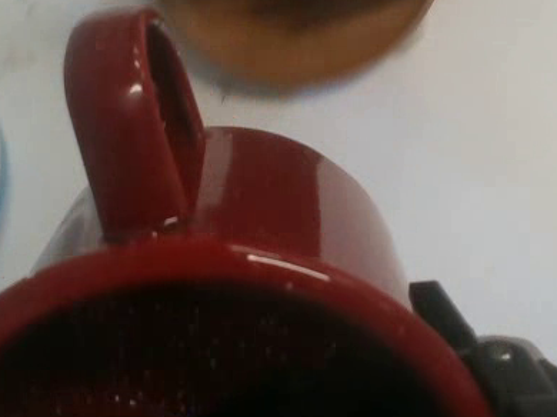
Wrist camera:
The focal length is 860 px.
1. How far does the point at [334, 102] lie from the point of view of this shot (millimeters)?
Around 440 millimeters.
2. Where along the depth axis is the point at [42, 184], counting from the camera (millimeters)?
Estimated at 449 millimeters.
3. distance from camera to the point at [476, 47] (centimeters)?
It's roughly 43.8 centimeters from the lens.
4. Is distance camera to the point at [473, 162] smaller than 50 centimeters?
Yep
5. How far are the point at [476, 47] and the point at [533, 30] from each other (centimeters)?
2.9 centimeters
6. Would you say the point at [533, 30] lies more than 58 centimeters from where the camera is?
Nope
